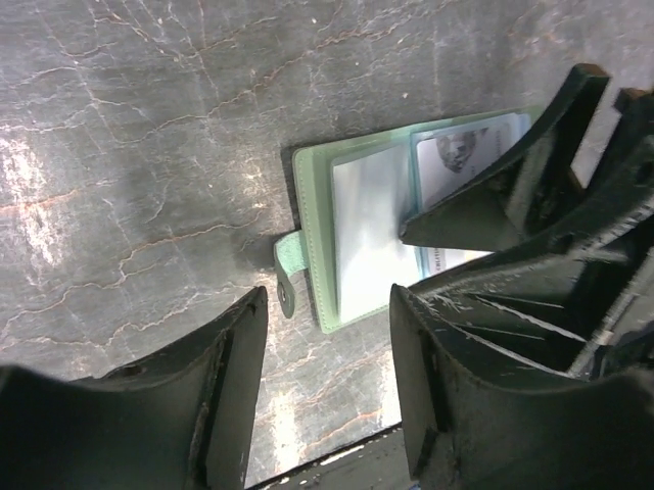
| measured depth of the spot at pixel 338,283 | 23.0 centimeters |
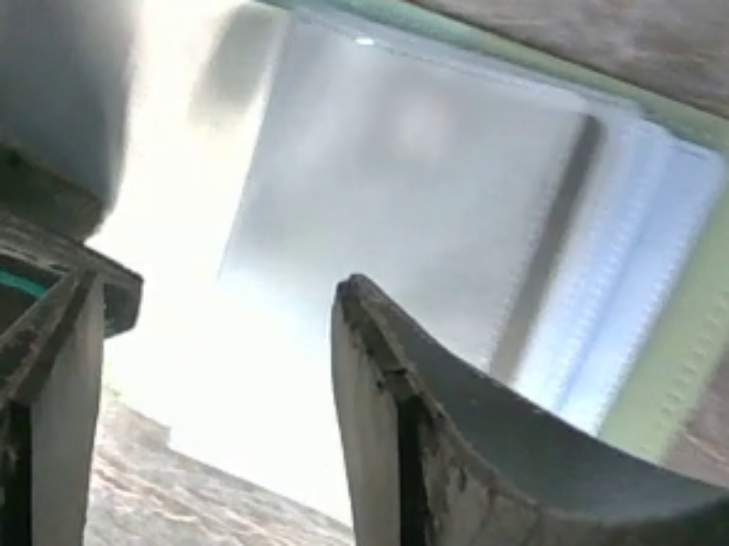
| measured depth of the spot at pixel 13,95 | 20.1 centimeters |
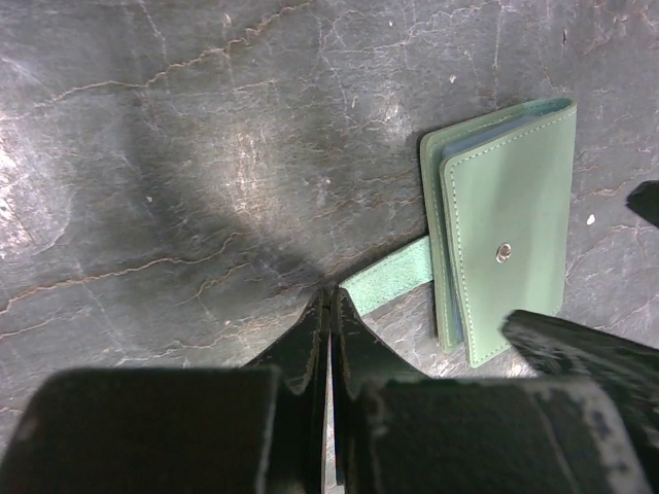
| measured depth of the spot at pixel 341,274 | 15.8 centimeters |
